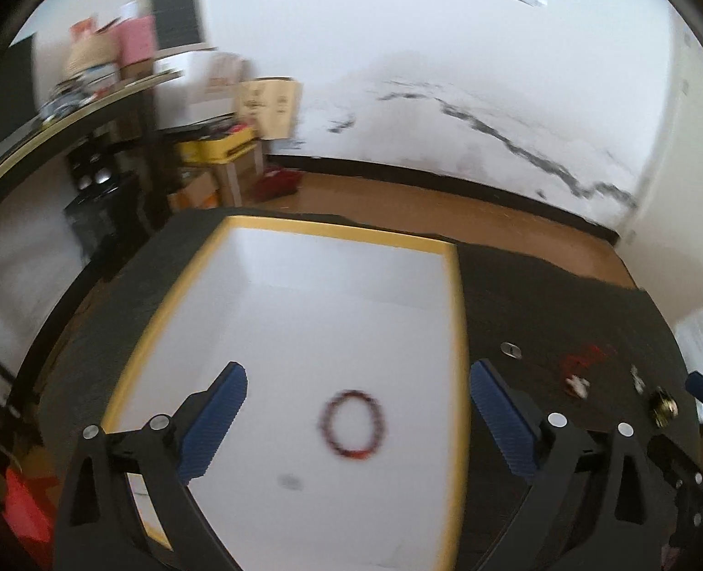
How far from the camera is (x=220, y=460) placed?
0.21 meters

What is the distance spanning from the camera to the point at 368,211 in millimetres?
1327

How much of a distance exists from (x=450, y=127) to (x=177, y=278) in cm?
142.6

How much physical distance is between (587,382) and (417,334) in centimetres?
26.5

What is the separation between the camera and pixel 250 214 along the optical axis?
0.50 metres

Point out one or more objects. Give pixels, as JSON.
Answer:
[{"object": "yellow-walled white cardboard box", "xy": [458, 325]}, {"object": "dark red beaded bracelet", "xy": [354, 422]}]

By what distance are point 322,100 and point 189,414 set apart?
5.176ft

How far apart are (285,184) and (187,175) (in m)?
0.51

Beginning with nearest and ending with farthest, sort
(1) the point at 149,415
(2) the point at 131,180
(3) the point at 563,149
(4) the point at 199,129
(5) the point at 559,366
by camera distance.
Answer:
(1) the point at 149,415 → (5) the point at 559,366 → (2) the point at 131,180 → (4) the point at 199,129 → (3) the point at 563,149

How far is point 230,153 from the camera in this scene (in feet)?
3.50

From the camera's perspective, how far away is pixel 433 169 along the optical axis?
1431mm

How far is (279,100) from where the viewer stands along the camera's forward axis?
1.18m

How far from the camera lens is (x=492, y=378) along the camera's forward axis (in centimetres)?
9.0

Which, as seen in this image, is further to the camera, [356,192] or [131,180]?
[356,192]

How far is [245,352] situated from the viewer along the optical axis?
0.959 ft

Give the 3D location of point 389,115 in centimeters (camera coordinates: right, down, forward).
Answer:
(19.7, -88.7, 126.7)

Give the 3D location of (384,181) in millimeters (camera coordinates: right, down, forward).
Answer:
(188, -602, 1542)
